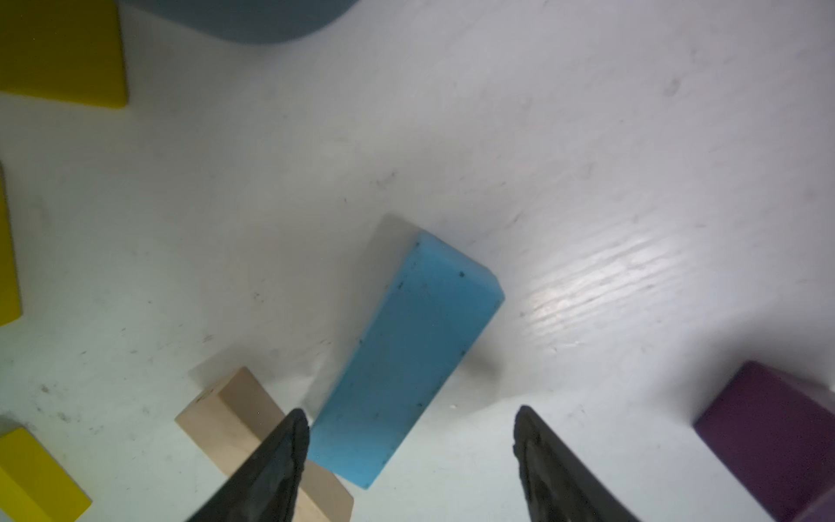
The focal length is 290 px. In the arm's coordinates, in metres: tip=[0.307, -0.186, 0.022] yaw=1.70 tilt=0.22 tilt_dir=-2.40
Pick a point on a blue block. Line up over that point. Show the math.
Blue block: at (445, 296)
Where the gripper would land: (413, 422)
Offset right in the picture: about 0.010 m
Offset up in the picture: about 0.043 m
Picture right, in the arm's axes = (cos(yaw), sin(yaw)) = (cos(1.70), sin(1.70)) = (-0.129, 0.992)
Picture up, in the arm's axes = (-sin(yaw), cos(yaw)) = (-0.992, -0.129)
Move = offset right * picture right + offset up * picture up = 0.010 * (-0.129, 0.992) + 0.043 * (-0.992, -0.129) = (-0.044, 0.004) m
Goal = tip + move = (0.307, -0.186) + (-0.044, 0.004) = (0.263, -0.182) m
Length of the move = sqrt((-0.044)^2 + 0.004^2) = 0.044 m
Lined up before moving (within 0.02 m)? 0.044 >= 0.02, so no
